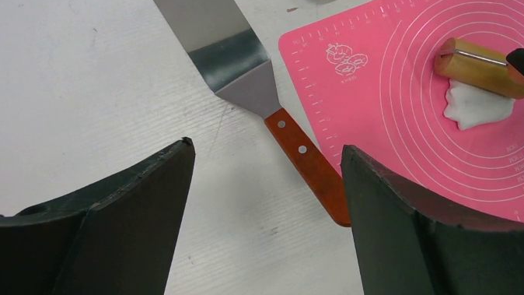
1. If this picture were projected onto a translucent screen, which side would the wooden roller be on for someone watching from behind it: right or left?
left
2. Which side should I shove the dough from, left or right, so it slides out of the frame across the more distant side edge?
right
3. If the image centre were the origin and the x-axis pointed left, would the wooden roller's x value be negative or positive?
negative
